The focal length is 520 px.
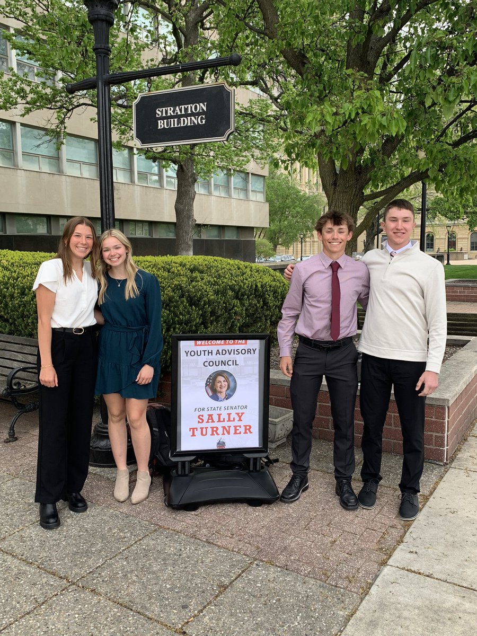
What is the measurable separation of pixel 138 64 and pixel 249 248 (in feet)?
85.2

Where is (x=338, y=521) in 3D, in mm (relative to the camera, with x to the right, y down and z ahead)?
(684, 1395, 3582)

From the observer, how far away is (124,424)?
402 centimetres

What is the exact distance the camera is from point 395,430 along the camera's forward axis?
15.6 ft

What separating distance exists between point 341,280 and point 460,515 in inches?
72.7

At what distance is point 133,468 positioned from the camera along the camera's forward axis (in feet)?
14.9

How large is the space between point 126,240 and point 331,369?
173 cm

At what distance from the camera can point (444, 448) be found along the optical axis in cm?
449

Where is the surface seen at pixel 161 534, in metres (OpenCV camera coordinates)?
(-0.50, 1.41, 3.41)

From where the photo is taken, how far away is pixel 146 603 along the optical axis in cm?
270

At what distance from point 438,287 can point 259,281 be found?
3503mm

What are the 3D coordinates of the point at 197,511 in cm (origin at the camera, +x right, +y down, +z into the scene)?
(-29, 139, 375)

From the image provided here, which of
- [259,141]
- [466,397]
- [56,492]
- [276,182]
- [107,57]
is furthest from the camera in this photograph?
[276,182]

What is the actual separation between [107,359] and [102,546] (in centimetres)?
124

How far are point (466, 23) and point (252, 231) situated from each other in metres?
35.9

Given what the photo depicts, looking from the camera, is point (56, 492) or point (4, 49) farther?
point (4, 49)

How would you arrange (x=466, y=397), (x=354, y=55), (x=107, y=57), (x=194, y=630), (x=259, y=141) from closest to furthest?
(x=194, y=630) < (x=107, y=57) < (x=466, y=397) < (x=354, y=55) < (x=259, y=141)

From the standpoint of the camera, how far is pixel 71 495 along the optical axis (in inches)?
150

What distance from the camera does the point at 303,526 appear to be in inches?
138

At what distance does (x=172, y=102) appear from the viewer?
4.01 metres

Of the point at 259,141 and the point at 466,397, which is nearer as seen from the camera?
the point at 466,397

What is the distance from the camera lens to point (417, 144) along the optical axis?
6.00 m
